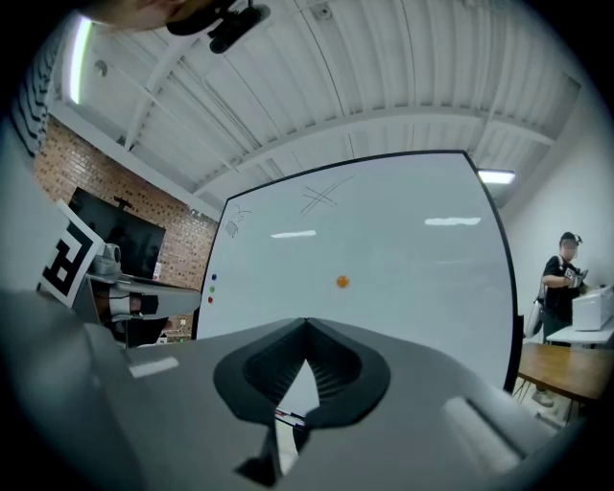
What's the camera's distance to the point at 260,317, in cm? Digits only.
43.9
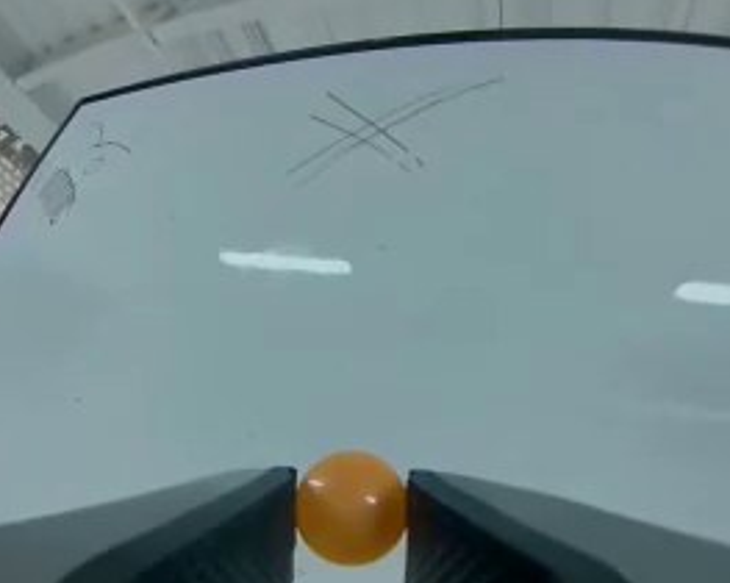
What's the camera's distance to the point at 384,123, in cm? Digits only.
39.2
